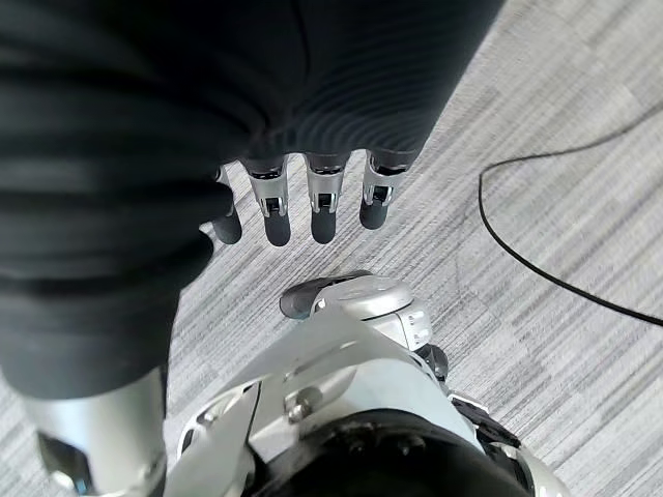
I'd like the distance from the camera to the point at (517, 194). ~58 cm
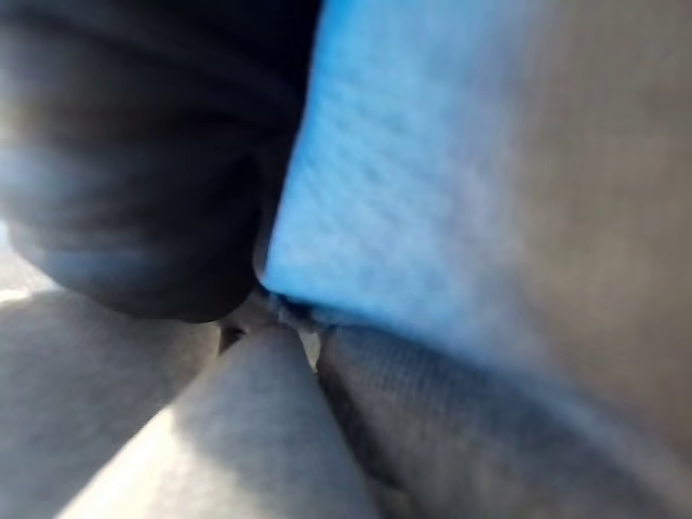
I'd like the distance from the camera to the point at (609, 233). ~4 cm
